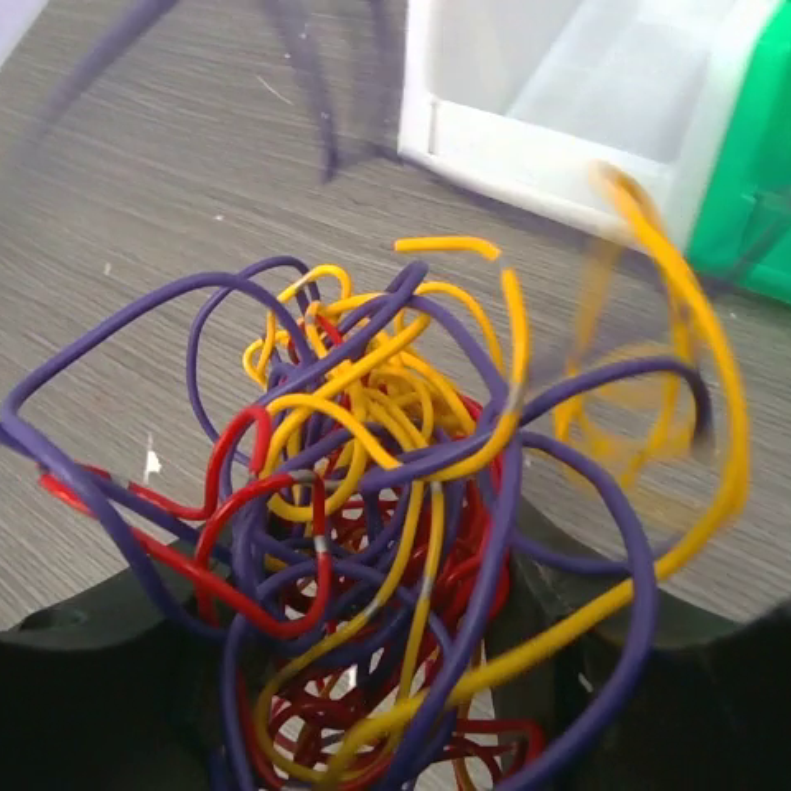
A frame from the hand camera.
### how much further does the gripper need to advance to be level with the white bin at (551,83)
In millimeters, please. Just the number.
221

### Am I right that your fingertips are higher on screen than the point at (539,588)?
yes

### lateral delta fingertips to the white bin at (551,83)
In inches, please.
right 2.8

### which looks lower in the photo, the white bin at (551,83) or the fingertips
the fingertips

